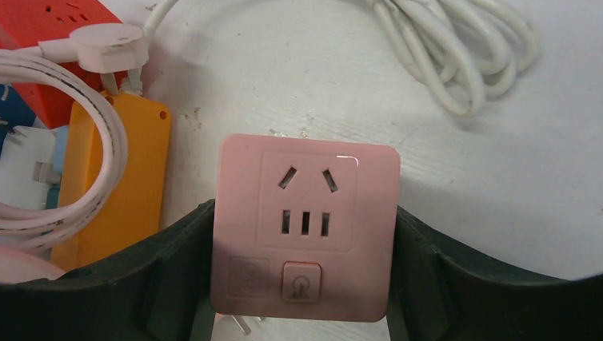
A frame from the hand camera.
camera-to-red cube located at <42, 29> distance (mm)	191
range to the point at <224, 203> (mm)	107
camera depth of the pink square socket located at <305, 204> (mm)	106
distance between the red cube located at <42, 29> and the pink square socket located at <305, 204> (mm)	189
camera range to the point at <534, 188> (mm)	171
